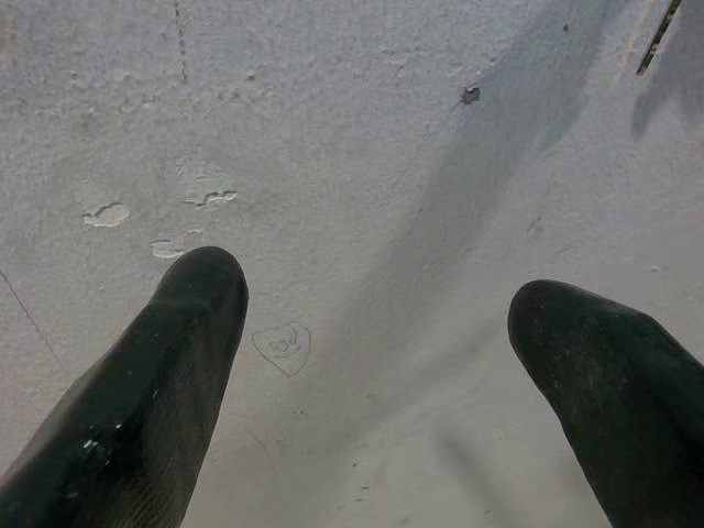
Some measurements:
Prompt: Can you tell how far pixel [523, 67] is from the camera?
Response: I'd estimate 16.5cm.

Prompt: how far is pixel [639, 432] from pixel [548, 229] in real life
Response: Somewhere around 16.6cm.

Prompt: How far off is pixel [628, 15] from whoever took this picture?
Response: 16.2cm from the camera.

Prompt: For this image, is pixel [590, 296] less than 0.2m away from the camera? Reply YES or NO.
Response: YES

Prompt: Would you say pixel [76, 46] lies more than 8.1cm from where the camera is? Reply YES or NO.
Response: YES

